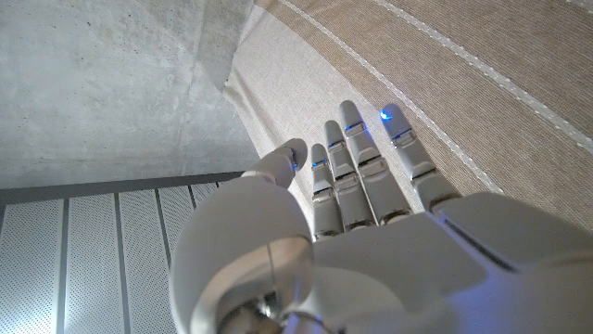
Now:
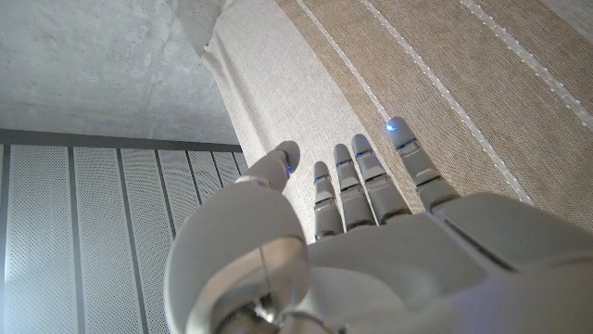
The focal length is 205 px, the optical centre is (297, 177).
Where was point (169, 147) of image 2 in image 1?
[200, 181]
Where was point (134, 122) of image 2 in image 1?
[168, 162]
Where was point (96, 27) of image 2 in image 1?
[131, 83]
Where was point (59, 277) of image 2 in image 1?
[110, 320]
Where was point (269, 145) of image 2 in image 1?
hidden
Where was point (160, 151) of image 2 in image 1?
[193, 186]
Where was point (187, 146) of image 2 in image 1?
[217, 177]
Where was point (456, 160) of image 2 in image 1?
[535, 163]
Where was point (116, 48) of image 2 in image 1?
[148, 99]
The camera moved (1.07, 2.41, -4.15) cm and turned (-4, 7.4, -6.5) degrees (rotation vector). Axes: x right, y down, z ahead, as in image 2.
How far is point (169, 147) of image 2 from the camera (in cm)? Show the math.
In image 1: (200, 181)
Lens distortion: small
Without the rotation = (200, 181) rotated by (4, -7.4, 6.5) degrees = (166, 153)
Shift in y = 153 - 147 = 6 px, too small to triangulate
Depth by eye ≈ 130.6 cm
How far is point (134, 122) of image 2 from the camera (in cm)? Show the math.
In image 1: (168, 162)
Lens distortion: small
Without the rotation = (168, 162) rotated by (4, -7.4, 6.5) degrees = (130, 128)
Shift in y = 128 - 122 = 6 px, too small to triangulate
Depth by eye ≈ 112.3 cm
